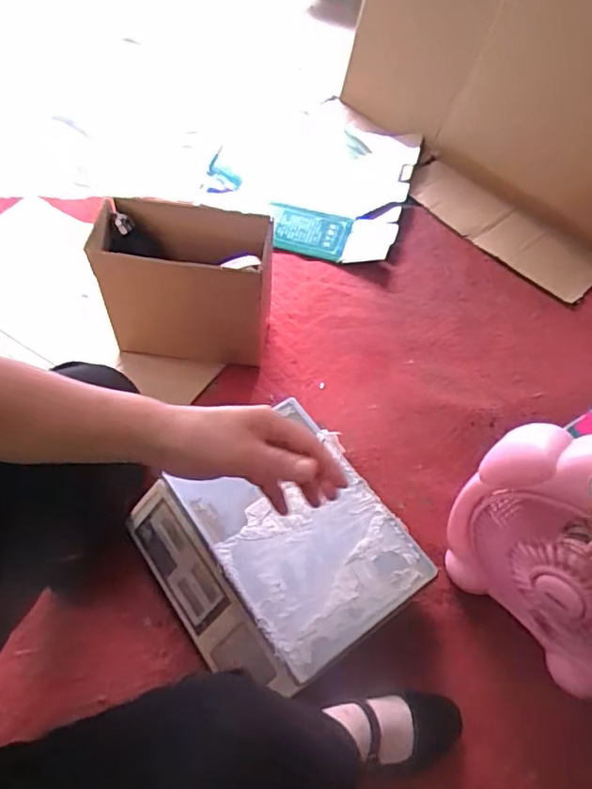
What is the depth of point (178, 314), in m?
0.919
